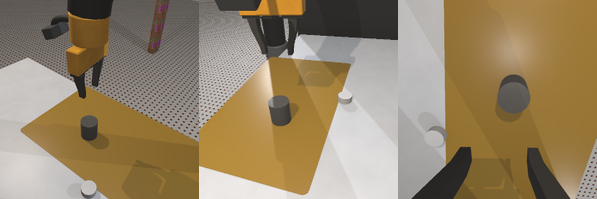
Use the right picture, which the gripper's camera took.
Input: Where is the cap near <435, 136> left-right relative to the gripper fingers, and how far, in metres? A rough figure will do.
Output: 0.13 metres left.
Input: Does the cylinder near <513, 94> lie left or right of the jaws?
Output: Right.
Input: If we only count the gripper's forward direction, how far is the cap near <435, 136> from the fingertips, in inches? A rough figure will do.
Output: 6 inches.
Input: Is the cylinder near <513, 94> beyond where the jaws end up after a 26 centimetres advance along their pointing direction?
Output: Nope.
